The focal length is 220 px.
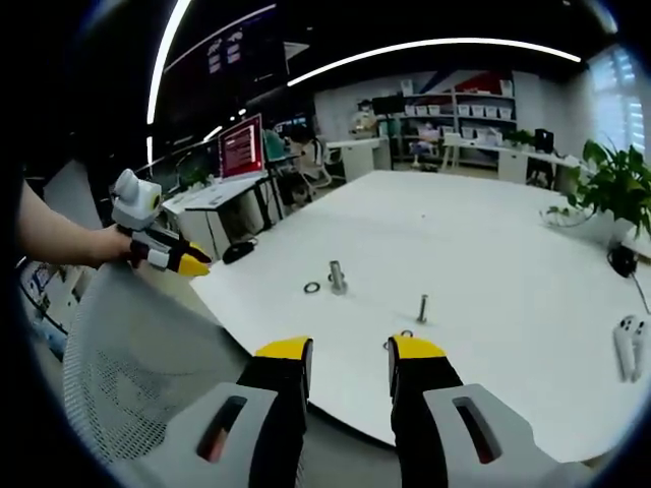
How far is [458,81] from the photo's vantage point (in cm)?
346.6

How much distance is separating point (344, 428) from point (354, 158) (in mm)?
3856

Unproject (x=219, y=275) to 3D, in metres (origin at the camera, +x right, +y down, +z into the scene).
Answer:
(-0.356, 0.090, 0.545)

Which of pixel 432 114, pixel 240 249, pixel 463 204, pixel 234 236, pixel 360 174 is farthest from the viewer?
pixel 432 114

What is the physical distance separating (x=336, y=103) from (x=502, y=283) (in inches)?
257.31

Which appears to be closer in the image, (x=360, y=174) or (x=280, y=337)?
(x=280, y=337)

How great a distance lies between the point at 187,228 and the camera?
177.4 centimetres

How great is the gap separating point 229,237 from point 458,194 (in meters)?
2.35

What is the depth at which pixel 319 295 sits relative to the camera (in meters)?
0.42

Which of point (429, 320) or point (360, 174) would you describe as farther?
point (360, 174)

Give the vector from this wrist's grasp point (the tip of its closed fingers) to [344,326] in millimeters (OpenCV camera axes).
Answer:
(-8, 83, 213)

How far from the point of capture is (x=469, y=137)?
396.5 cm

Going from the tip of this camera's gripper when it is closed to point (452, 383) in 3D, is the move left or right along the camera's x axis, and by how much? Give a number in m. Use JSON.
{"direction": "right", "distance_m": 0.027}

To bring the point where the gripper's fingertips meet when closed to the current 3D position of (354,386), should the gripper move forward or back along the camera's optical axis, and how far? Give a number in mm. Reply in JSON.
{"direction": "forward", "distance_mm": 115}

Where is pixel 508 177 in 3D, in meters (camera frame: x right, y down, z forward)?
(2.149, -0.863, 2.095)

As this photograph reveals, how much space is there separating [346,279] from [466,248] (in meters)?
0.30

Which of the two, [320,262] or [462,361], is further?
[320,262]

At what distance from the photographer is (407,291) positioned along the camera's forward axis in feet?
1.27

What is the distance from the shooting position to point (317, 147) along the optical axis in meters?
2.45

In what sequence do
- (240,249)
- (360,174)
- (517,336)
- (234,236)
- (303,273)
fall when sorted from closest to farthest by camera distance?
(517,336) < (303,273) < (240,249) < (234,236) < (360,174)

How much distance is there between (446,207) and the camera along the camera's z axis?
2.220 feet

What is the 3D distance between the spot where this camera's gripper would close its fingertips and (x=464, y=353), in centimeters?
22.9

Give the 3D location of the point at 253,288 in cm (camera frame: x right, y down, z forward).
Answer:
(-20.8, 10.5, 46.9)

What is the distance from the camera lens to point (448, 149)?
266.2cm

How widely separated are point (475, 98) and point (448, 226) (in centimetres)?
508.7

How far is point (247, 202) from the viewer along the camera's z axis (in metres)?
2.25

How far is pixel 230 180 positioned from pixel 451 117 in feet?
16.91
